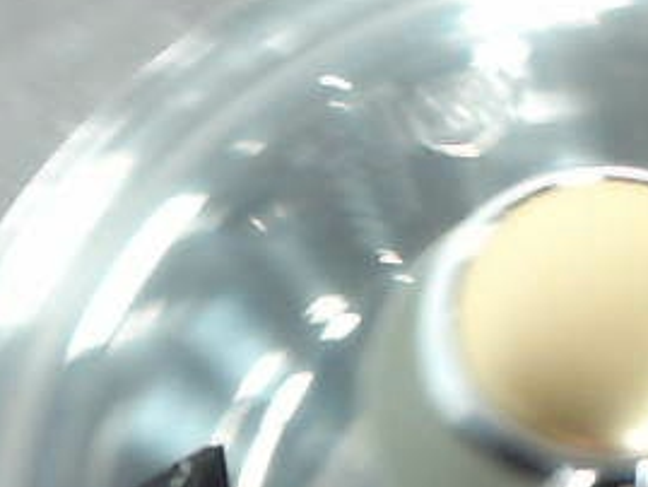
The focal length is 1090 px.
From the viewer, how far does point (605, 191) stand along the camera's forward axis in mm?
140

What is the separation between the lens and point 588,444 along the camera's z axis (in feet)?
0.414

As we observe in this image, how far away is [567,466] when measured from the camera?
0.126m

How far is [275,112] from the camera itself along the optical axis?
0.241m

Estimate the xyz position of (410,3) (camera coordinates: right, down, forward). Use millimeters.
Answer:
(19, -53, 240)

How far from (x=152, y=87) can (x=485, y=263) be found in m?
0.118

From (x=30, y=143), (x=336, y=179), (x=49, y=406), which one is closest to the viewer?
(x=49, y=406)

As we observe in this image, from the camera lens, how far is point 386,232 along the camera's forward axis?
0.880ft

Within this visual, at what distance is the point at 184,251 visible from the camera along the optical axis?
0.793 ft

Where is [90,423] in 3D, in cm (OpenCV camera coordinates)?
(-4.6, 3.6, 23.0)

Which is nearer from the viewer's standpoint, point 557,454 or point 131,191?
point 557,454

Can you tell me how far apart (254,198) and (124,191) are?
29mm

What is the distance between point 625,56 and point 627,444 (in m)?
0.141

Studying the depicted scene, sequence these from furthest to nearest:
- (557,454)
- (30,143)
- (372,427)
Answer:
(30,143)
(372,427)
(557,454)

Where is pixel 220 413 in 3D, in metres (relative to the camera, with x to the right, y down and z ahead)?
(-0.023, 0.038, 0.252)

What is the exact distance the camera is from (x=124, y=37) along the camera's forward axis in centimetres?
43.5

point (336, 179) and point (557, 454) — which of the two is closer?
point (557, 454)

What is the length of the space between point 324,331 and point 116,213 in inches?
2.35

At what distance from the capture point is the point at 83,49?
1.433ft

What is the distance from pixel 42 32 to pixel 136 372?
0.243 metres

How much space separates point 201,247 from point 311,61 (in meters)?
0.047

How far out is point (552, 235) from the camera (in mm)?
139

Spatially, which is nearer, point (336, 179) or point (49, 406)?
point (49, 406)
